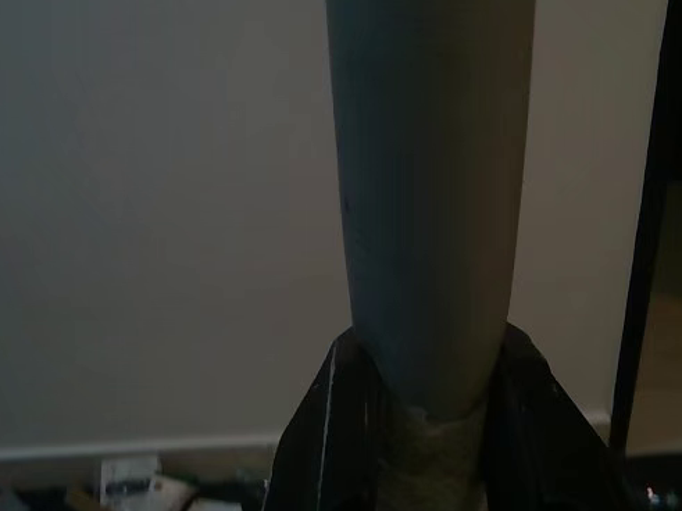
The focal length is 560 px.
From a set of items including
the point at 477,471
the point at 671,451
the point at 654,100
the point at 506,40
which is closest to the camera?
the point at 506,40

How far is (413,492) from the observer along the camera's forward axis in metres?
0.09

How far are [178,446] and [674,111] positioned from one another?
0.86 metres

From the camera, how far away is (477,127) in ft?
0.20

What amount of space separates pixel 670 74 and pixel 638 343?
385 mm

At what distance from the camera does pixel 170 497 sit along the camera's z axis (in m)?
0.89

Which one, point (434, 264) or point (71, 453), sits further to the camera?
point (71, 453)

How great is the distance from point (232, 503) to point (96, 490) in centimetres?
24.1

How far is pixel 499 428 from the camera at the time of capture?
8.0 cm

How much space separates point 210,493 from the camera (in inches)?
37.11

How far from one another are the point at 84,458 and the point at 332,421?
1.04 metres

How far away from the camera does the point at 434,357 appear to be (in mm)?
75

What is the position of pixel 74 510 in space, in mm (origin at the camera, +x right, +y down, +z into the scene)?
(-423, 403, 954)

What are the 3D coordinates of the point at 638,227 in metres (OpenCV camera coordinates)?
(0.387, -0.037, 0.716)

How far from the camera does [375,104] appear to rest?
6.2 cm

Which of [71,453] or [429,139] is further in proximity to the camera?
[71,453]

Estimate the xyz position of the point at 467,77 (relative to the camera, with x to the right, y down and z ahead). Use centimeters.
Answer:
(1.3, -1.9, 5.8)

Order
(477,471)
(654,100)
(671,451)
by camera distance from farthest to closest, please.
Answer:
(671,451)
(654,100)
(477,471)

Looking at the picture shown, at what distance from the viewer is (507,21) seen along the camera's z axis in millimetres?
58

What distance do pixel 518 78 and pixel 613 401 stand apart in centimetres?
90.8

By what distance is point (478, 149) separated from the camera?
6.2 cm

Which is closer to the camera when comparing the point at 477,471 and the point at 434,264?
the point at 434,264
